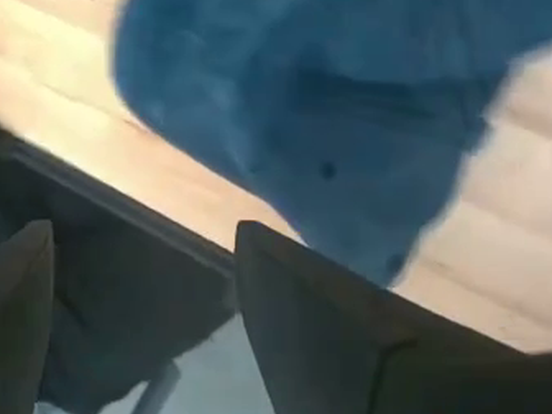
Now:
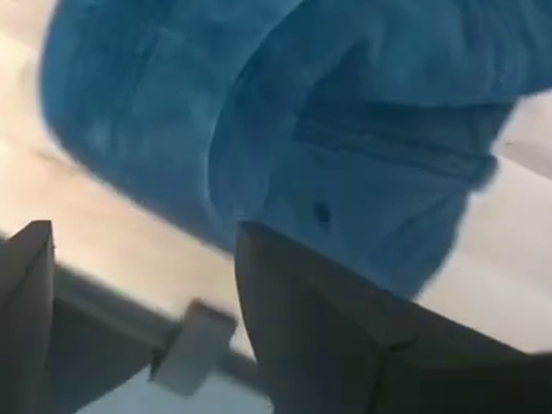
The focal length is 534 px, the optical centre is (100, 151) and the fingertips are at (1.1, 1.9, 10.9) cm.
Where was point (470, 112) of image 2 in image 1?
[456, 85]
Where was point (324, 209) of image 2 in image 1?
[330, 167]
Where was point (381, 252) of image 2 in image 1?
[385, 202]
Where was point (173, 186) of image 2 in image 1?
[212, 148]
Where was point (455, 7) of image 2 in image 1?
[414, 3]
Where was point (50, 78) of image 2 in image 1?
[118, 68]
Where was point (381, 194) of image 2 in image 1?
[382, 154]
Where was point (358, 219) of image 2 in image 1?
[362, 174]
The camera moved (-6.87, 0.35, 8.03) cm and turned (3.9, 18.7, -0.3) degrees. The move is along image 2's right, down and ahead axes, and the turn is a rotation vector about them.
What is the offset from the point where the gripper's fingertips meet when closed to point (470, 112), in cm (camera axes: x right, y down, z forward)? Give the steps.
Same point in image 1: (456, 85)
Lens distortion: small
Corrected for the turn = (456, 85) rotated by (-3.9, -18.7, 0.3) degrees = (242, 130)
Shift in x = 242 - 470 = -228 px
Pixels from centre = 242 - 100 = 142 px
Depth = (focal length * move right - pixels from centre * move ahead) / shift = (534 * (-6.87) - 142 * 8.03) / (-228) = (-3668.58 - 1140.26) / (-228) = -4808.84 / (-228) = 21.1 cm
Right of the camera: about 14.8 cm
Down from the camera: about -1.6 cm
Offset = (right, down, depth) - fingertips = (14.8, -1.6, 21.1) - (1.1, 1.9, 10.9) = (13.7, -3.5, 10.2) cm
Between the fingers? no
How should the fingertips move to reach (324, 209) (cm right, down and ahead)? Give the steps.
Same point in image 1: (330, 167)
Lens distortion: small
Corrected for the turn = (330, 167) rotated by (-3.9, -18.7, 0.3) degrees = (143, 202)
Shift in x = 143 - 324 = -181 px
Pixels from centre = 143 - 100 = 43 px
Depth = (focal length * move right - pixels from centre * move ahead) / shift = (534 * (-6.87) - 43 * 8.03) / (-181) = (-3668.58 - 345.29) / (-181) = -4013.87 / (-181) = 22.2 cm
Right of the camera = (x - centre x) * depth / focal length = (324 - 100) * 22.2 / 534 = 9.3 cm
Down from the camera = (y - centre y) * depth / focal length = (209 - 151) * 22.2 / 534 = 2.4 cm
Offset = (right, down, depth) - fingertips = (9.3, 2.4, 22.2) - (1.1, 1.9, 10.9) = (8.2, 0.5, 11.3) cm
Between the fingers? no
